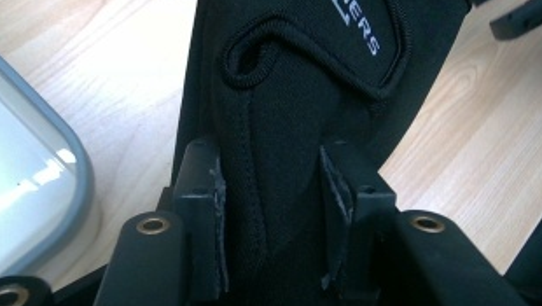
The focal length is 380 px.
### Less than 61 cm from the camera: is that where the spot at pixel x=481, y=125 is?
yes

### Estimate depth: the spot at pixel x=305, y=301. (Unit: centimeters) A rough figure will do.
9 cm

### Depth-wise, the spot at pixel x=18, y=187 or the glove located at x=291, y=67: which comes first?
the glove located at x=291, y=67

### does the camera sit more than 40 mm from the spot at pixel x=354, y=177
yes

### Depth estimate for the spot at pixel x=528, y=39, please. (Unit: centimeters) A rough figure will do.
38 cm

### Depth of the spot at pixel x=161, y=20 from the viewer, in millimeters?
288 mm

